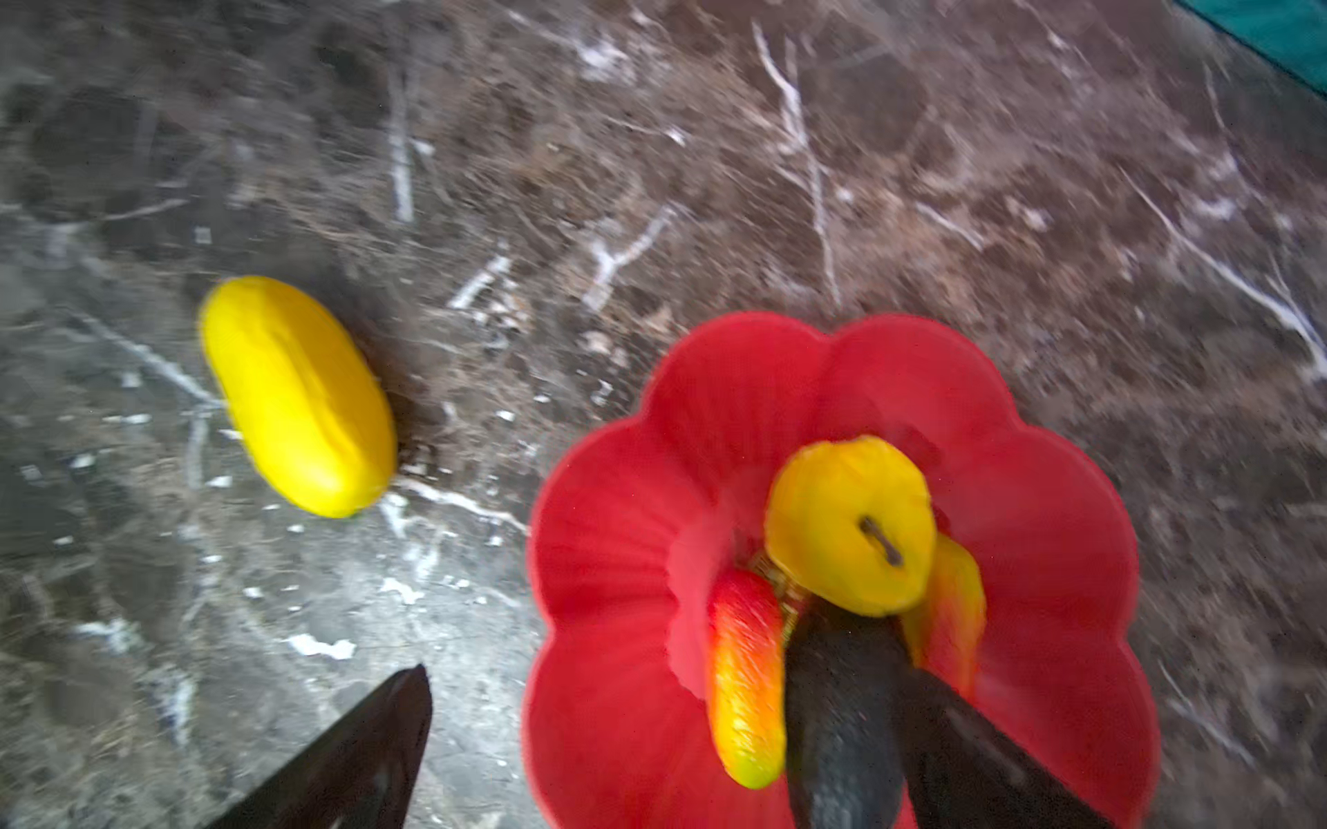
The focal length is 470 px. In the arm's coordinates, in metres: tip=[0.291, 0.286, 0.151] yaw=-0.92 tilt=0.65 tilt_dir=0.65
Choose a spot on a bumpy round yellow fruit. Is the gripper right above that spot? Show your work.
Bumpy round yellow fruit: pixel (851, 527)
Spot straight below the gripper: (653, 587)
Offset right in the image ~ 0.073 m
Offset up in the image ~ 0.027 m
Image right, in the arm's axes = (cos(yaw), sin(yaw)) = (cos(-0.92), sin(-0.92)) = (0.606, -0.796)
Image up, in the arm's axes = (-sin(yaw), cos(yaw)) = (0.796, 0.606)
Move = offset right * image right + offset up * image up = 0.073 * (0.606, -0.796) + 0.027 * (0.796, 0.606) = (0.066, -0.042) m
Target = tip + move = (0.291, 0.286) + (0.066, -0.042) = (0.357, 0.244) m
Distance to move = sqrt(0.066**2 + (-0.042)**2) = 0.078 m
Lined up (within 0.02 m)? 0.078 >= 0.02, so no
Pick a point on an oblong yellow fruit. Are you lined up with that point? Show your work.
Oblong yellow fruit: pixel (298, 394)
Spot straight below the gripper: (653, 587)
Offset right in the image ~ -0.145 m
Offset up in the image ~ 0.078 m
Image right, in the arm's axes = (cos(yaw), sin(yaw)) = (cos(-0.92), sin(-0.92)) = (0.606, -0.796)
Image up, in the arm's axes = (-sin(yaw), cos(yaw)) = (0.796, 0.606)
Move = offset right * image right + offset up * image up = -0.145 * (0.606, -0.796) + 0.078 * (0.796, 0.606) = (-0.026, 0.163) m
Target = tip + move = (0.291, 0.286) + (-0.026, 0.163) = (0.265, 0.449) m
Distance to move = sqrt((-0.026)**2 + 0.163**2) = 0.165 m
Lined up (within 0.02 m)? 0.165 >= 0.02, so no
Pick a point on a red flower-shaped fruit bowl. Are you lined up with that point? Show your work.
Red flower-shaped fruit bowl: pixel (717, 387)
Spot straight below the gripper: (653, 587)
Offset right in the image ~ 0.029 m
Offset up in the image ~ 0.085 m
Image right, in the arm's axes = (cos(yaw), sin(yaw)) = (cos(-0.92), sin(-0.92)) = (0.606, -0.796)
Image up, in the arm's axes = (-sin(yaw), cos(yaw)) = (0.796, 0.606)
Move = offset right * image right + offset up * image up = 0.029 * (0.606, -0.796) + 0.085 * (0.796, 0.606) = (0.085, 0.028) m
Target = tip + move = (0.291, 0.286) + (0.085, 0.028) = (0.376, 0.314) m
Distance to move = sqrt(0.085**2 + 0.028**2) = 0.089 m
Lined up (within 0.02 m)? 0.089 >= 0.02, so no
